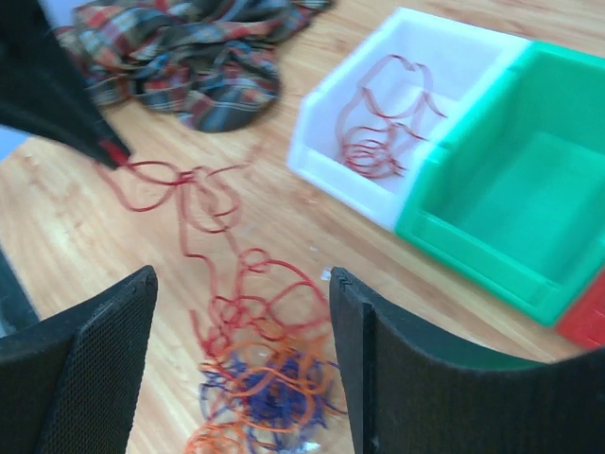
From the look of it, the spot at (x=149, y=197) is 44.4 centimeters from the camera.
The camera's distance to the spot at (x=43, y=432) comes out to 6.6 centimeters.
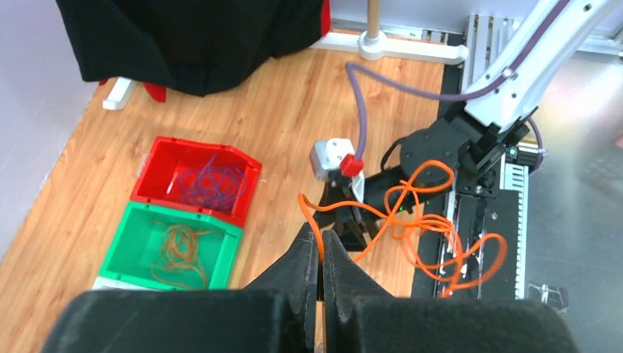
From the look of it, the spot at (x=432, y=131) is 36.1 centimeters from the camera.
The camera's distance to the spot at (x=81, y=171) comes out to 69.2 centimeters.
